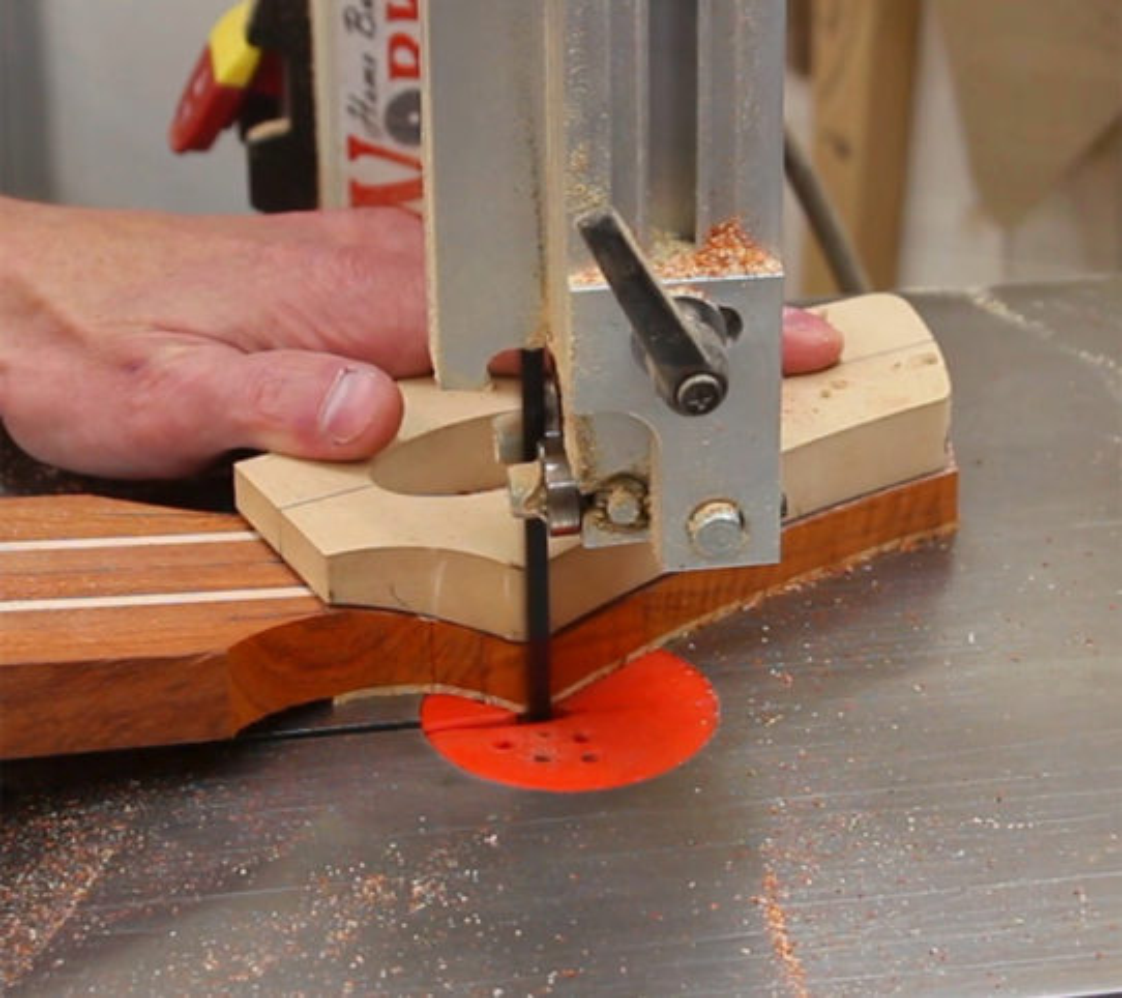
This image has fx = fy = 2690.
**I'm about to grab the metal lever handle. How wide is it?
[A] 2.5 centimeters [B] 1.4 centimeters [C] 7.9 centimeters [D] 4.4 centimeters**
[B]

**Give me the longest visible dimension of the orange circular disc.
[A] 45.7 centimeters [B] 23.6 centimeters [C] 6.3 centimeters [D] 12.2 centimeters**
[C]

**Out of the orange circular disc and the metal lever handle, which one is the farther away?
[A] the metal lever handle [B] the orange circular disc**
[B]

